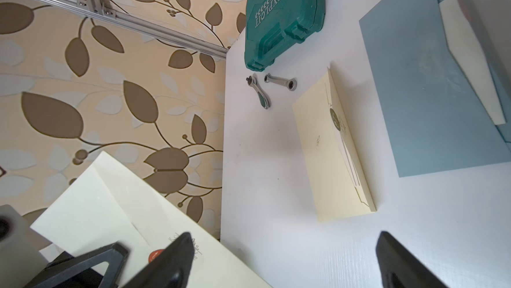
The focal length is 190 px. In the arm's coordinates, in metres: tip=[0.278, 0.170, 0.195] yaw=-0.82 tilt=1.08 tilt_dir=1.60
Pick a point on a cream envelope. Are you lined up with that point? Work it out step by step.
Cream envelope: pixel (342, 196)
Spot straight below the gripper: (431, 206)
Error right in the image: about -0.112 m
Error up in the image: about -0.003 m
Image right, in the arm's axes = (cos(yaw), sin(yaw)) = (cos(-0.82), sin(-0.82)) = (0.682, -0.731)
Image up, in the arm's axes = (-sin(yaw), cos(yaw)) = (0.731, 0.682)
Move = error right * image right + error up * image up = -0.112 * (0.682, -0.731) + (-0.003) * (0.731, 0.682) = (-0.079, 0.080) m
New position = tip + move = (0.278, 0.170) + (-0.079, 0.080) = (0.199, 0.250) m
Length of the move = sqrt((-0.079)^2 + 0.080^2) = 0.112 m
Lined up (within 0.02 m)? 0.112 >= 0.02, so no
